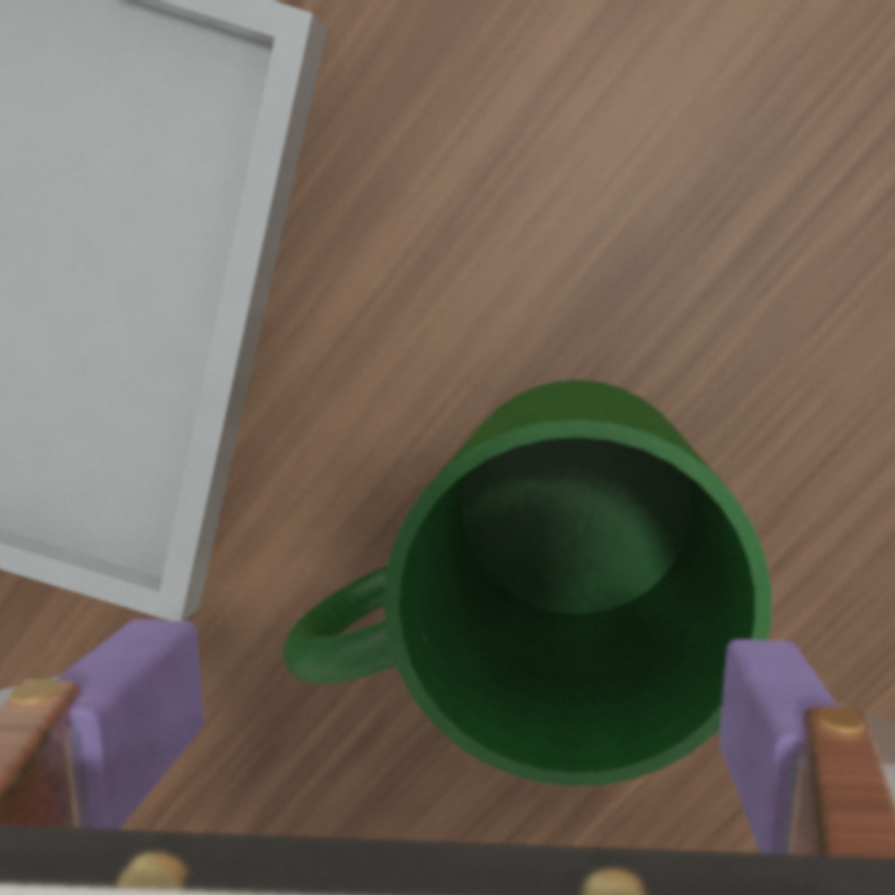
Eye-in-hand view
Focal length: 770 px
| left or right from the gripper to the mug | right |
| TCP correction for pixel 456,294 | left 0.01 meters and up 0.05 meters |
| measured depth of the mug | 0.23 meters |
| pixel 421,199 left or right of hand | left |
| forward TCP travel left to pixel 421,199 | 0.12 meters |
| Own-frame vertical gripper shift toward pixel 473,16 | up |
| forward TCP travel left to pixel 456,294 | 0.12 meters |
| tool tip to pixel 473,16 along axis | 0.12 meters |
